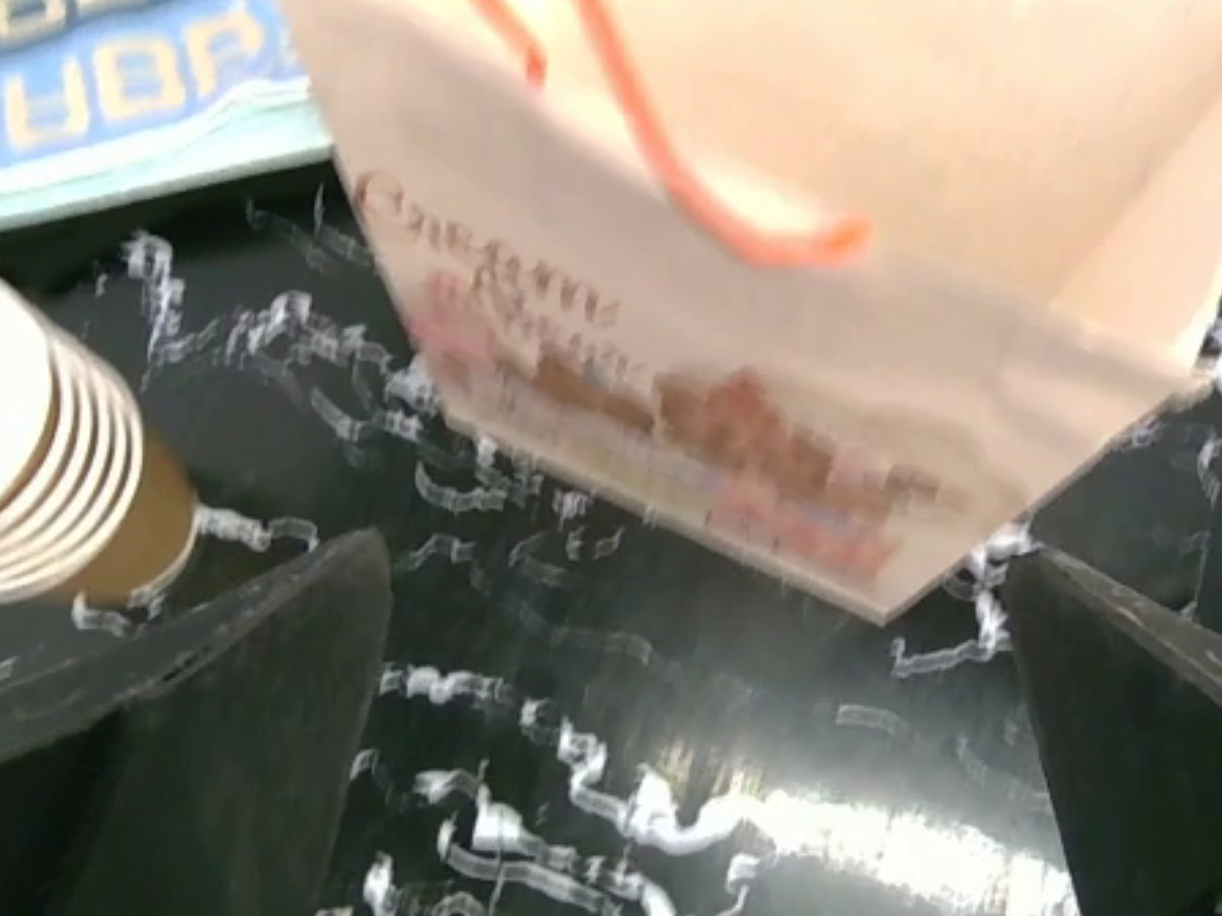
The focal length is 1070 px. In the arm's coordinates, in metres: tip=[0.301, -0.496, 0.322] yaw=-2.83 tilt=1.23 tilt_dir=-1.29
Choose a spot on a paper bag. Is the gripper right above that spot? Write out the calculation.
Paper bag: at (805, 140)
Spot straight below the gripper: (640, 745)
Gap right in the picture ≈ 0.046 m
Gap up in the picture ≈ 0.193 m
Picture right, in the arm's axes = (cos(yaw), sin(yaw)) = (cos(-2.83), sin(-2.83)) = (-0.952, -0.307)
Picture up, in the arm's axes = (-sin(yaw), cos(yaw)) = (0.307, -0.952)
Move = gap right * picture right + gap up * picture up = 0.046 * (-0.952, -0.307) + 0.193 * (0.307, -0.952) = (0.015, -0.198) m
Target = tip + move = (0.301, -0.496) + (0.015, -0.198) = (0.316, -0.694) m
Distance to move = sqrt(0.015^2 + (-0.198)^2) = 0.199 m
Lined up (within 0.02 m)? 0.199 >= 0.02, so no
